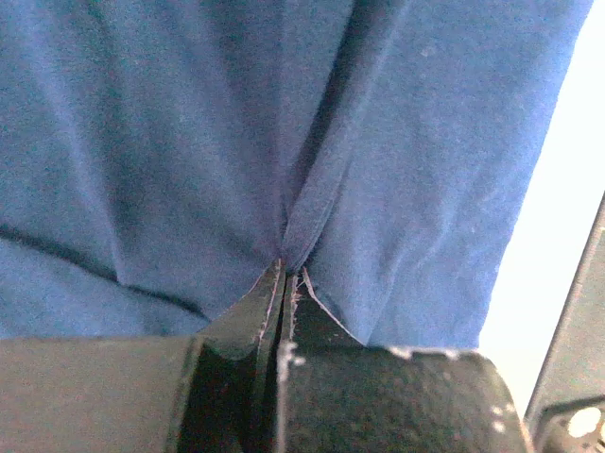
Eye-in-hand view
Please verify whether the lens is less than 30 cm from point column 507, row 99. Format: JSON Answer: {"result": true}
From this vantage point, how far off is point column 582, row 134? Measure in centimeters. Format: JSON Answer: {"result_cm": 19.2}
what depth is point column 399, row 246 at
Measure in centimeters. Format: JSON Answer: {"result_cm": 16.6}
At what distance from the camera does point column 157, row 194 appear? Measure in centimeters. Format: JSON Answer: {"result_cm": 13.6}
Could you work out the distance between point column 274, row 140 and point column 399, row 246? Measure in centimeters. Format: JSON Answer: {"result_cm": 7.3}
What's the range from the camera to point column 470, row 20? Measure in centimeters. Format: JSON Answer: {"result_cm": 13.8}
